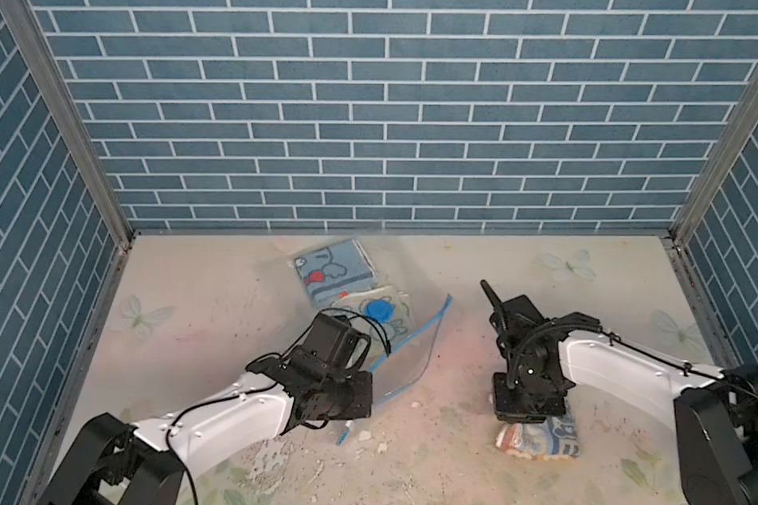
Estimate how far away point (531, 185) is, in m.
1.177
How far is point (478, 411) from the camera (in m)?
0.979
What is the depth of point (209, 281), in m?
1.160
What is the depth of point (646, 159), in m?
1.121
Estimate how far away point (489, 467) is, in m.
0.914
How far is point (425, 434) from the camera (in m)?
0.953
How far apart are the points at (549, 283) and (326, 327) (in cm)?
60.4
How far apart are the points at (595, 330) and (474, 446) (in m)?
0.372
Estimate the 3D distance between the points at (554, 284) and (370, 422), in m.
0.470
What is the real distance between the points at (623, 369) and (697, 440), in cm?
11.4
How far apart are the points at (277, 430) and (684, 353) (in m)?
0.795
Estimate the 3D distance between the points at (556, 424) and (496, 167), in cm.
50.3
